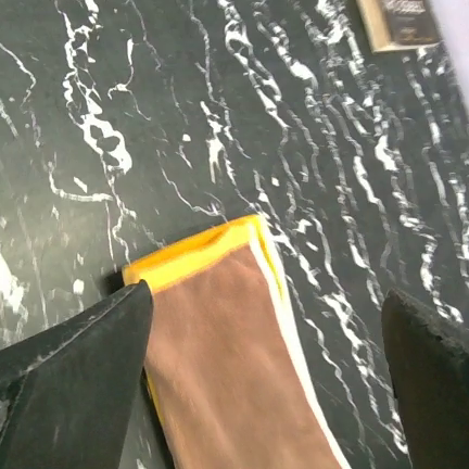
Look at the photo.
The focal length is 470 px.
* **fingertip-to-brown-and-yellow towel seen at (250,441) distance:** 0.22 meters
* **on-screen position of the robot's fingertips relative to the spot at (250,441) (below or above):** above
